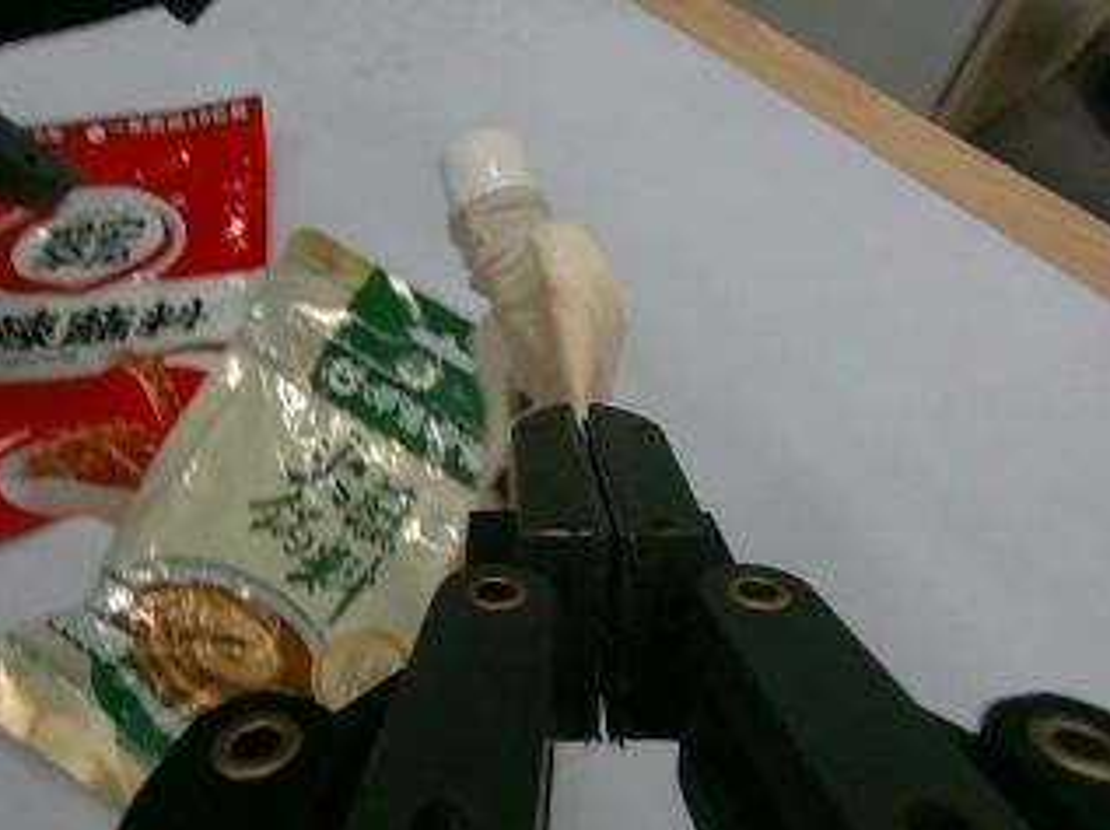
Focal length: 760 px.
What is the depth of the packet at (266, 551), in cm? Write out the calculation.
True size ≈ 17.2 cm
Edges: (84, 780), (454, 317)
Apparent size = sqrt((454 - 84)^2 + (780 - 317)^2) = 593 px
Depth = focal length * true size / apparent size = 760 * 17.2 / 593 = 22.0 cm
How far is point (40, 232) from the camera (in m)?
0.325
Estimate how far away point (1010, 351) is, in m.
0.322
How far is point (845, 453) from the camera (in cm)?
28.8
